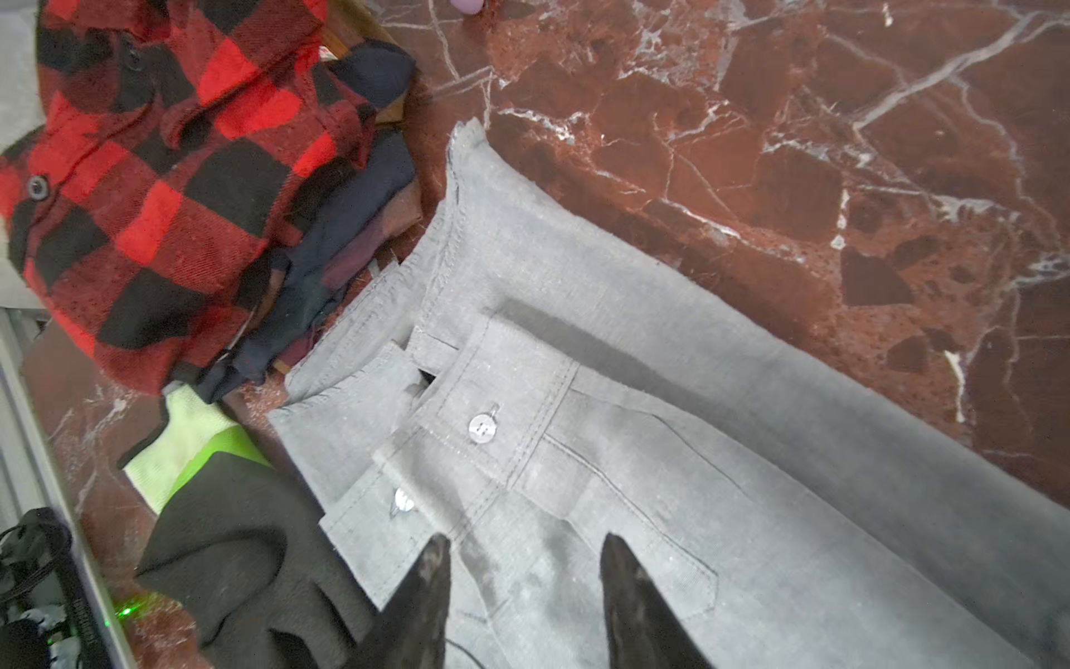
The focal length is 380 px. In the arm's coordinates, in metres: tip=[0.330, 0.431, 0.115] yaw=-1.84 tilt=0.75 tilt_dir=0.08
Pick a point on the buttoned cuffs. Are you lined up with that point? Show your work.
Buttoned cuffs: at (480, 430)
Where the gripper would land, going straight down: (571, 497)
Offset right in the image: about -0.039 m
Offset up in the image: about 0.029 m
Image right, in the arm's axes = (cos(yaw), sin(yaw)) = (cos(-1.84), sin(-1.84)) = (-0.266, -0.964)
Image up, in the arm's axes = (-sin(yaw), cos(yaw)) = (0.964, -0.266)
Move = offset right * image right + offset up * image up = -0.039 * (-0.266, -0.964) + 0.029 * (0.964, -0.266) = (0.038, 0.030) m
Goal = tip + move = (0.330, 0.431) + (0.038, 0.030) = (0.368, 0.461) m
Length of the move = sqrt(0.038^2 + 0.030^2) = 0.048 m
Lined up (within 0.02 m)? 0.048 >= 0.02, so no
